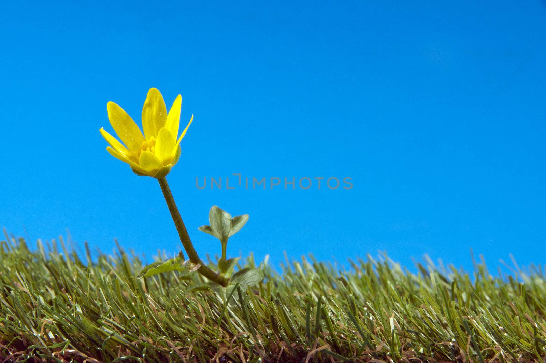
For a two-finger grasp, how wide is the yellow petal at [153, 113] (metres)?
0.008 metres
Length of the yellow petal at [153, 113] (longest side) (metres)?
0.016 metres
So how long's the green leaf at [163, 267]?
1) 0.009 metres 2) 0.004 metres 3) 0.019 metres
3
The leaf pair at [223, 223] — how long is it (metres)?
0.016 metres
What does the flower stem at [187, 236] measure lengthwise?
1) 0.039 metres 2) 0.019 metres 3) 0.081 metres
1
